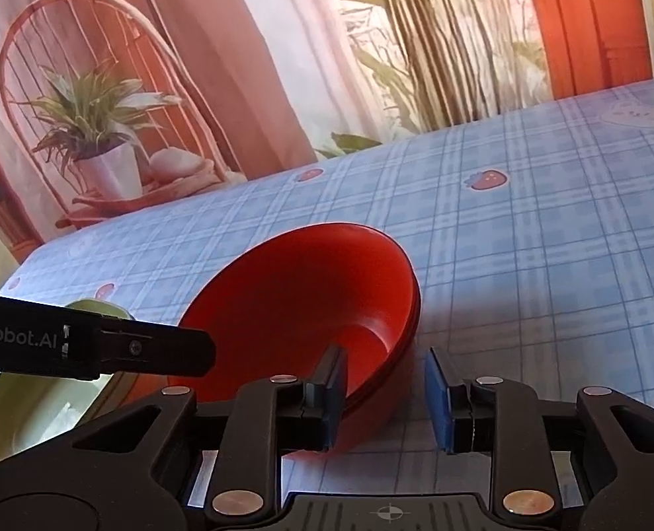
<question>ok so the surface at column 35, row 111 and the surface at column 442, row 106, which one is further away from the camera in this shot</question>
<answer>The surface at column 35, row 111</answer>
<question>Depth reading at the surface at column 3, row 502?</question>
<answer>2.1 in</answer>
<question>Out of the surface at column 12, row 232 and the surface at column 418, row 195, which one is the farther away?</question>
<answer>The surface at column 12, row 232</answer>
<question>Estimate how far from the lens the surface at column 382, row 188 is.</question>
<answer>14.9 in</answer>
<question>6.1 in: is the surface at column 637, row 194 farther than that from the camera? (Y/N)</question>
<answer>Y</answer>
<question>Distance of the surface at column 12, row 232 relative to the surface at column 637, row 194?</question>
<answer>43.6 in</answer>
